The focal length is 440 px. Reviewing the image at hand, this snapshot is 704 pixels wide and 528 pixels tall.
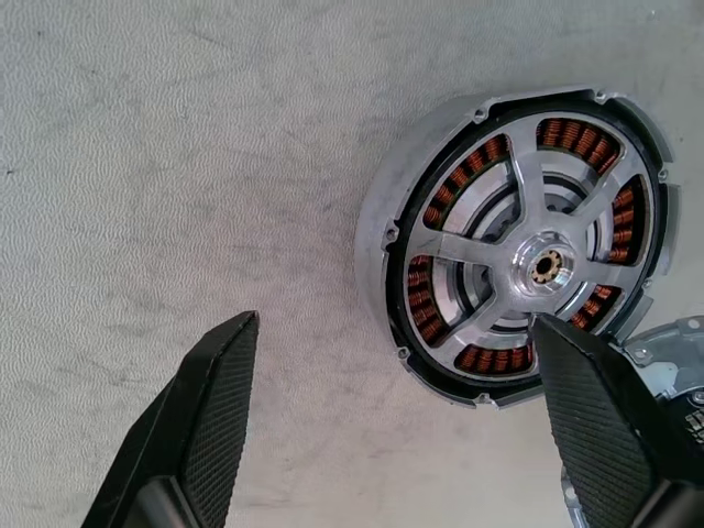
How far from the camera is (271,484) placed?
0.528ft

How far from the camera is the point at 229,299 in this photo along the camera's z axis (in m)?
0.137

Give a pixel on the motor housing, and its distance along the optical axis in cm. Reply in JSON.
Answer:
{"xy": [517, 248], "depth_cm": 12.4}

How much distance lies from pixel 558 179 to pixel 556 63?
46 millimetres

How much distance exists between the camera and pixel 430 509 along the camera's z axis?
0.608ft

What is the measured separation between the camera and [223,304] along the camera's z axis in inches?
5.40

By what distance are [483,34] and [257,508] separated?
0.183 metres

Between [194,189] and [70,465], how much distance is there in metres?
0.101

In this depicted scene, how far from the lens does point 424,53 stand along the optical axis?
0.129 meters

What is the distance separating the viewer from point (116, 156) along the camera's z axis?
0.382ft

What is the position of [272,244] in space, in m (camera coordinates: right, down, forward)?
(-0.022, -0.006, 0.135)

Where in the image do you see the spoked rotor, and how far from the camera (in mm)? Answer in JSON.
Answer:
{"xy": [534, 265], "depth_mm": 124}

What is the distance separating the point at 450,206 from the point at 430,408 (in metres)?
0.088

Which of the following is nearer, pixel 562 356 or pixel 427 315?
pixel 562 356

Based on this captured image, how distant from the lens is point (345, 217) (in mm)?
138

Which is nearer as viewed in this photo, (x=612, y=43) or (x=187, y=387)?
(x=187, y=387)

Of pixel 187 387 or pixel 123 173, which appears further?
pixel 123 173

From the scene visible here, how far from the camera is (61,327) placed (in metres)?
0.126

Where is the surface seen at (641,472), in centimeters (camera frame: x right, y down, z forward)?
(4.3, 3.0, 6.2)
